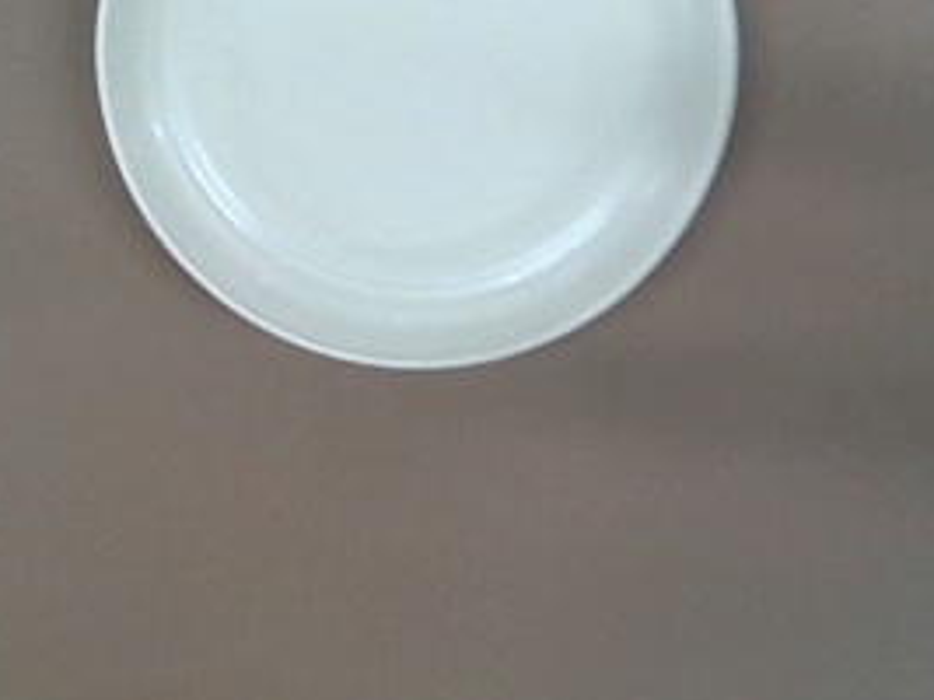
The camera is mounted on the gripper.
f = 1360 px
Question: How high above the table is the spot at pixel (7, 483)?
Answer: about 0 mm

